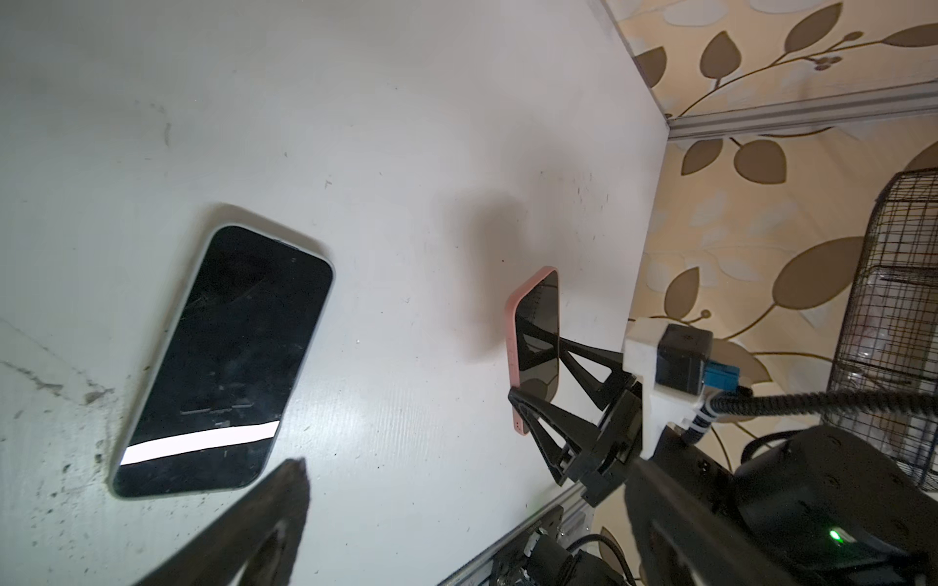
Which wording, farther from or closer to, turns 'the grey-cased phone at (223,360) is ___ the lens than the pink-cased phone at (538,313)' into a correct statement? closer to
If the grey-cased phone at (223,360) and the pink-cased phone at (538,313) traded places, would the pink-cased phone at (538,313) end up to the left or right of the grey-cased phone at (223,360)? left
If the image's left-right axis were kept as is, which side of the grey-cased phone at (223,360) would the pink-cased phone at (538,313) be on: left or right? right
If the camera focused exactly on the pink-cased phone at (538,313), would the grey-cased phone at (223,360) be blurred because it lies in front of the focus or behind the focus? in front of the focus
